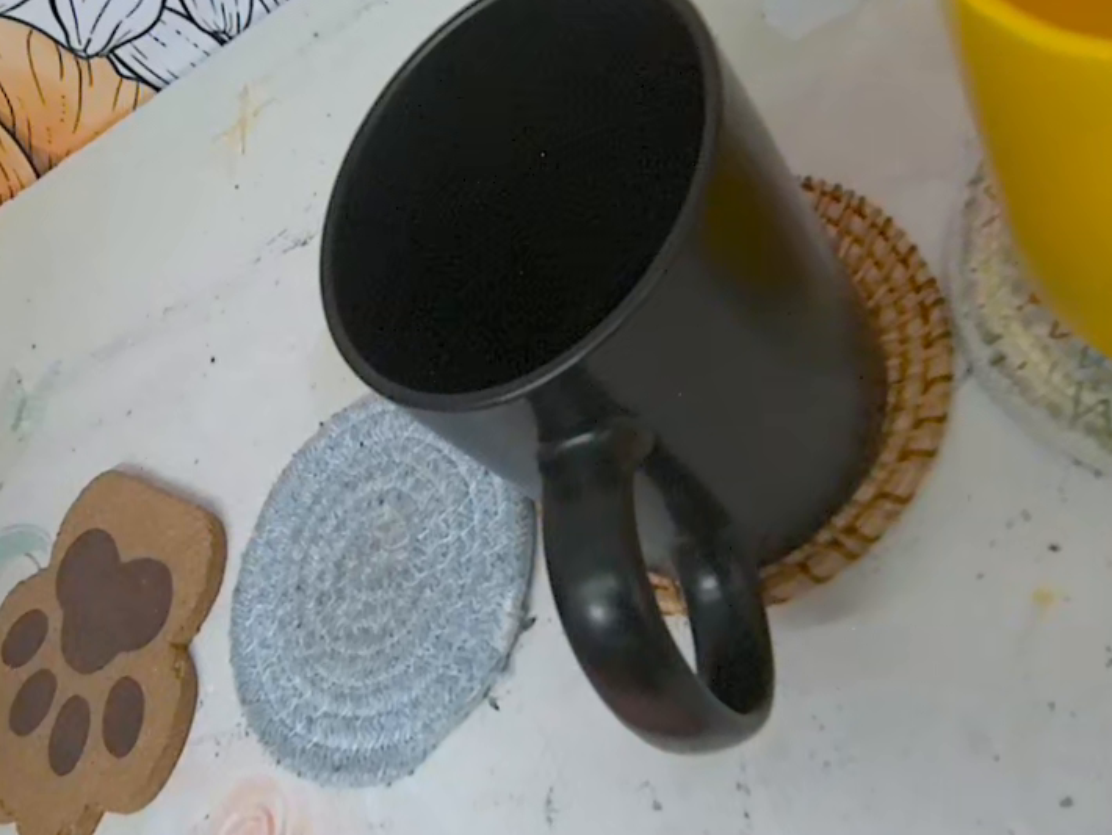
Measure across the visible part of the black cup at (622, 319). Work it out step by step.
Actual size ≈ 12.1 cm
Edges: (419, 51), (794, 546)
Apparent size = √((794 − 419)² + (546 − 51)²) = 621 px
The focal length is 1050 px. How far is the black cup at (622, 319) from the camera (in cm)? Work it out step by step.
Distance from the camera = focal length × actual size / apparent size = 1050 × 12.1 / 621 = 20.5 cm
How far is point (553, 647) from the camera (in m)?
0.263
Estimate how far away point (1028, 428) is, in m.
0.215
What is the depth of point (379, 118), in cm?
20.5
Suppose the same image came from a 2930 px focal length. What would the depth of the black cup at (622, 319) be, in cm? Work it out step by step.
Distance from the camera = focal length × actual size / apparent size = 2930 × 12.1 / 621 = 57.1 cm
